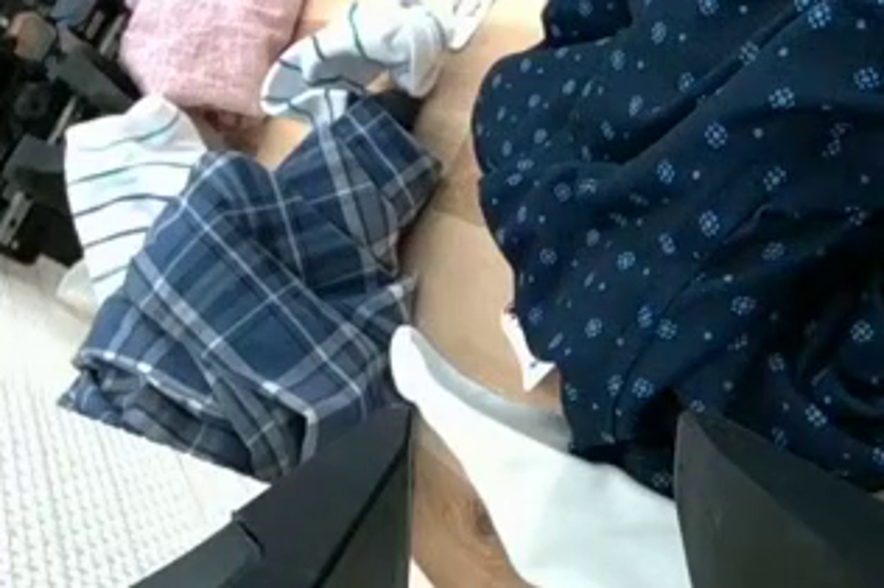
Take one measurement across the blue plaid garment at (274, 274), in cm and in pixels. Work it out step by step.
Actual span: about 10.4 cm
Endpoints: (153, 230), (405, 321)
Apparent span = sqrt((405 - 153)^2 + (321 - 230)^2) = 268 px
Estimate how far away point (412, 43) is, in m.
0.410
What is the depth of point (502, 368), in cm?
33.6
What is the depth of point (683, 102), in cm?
20.5
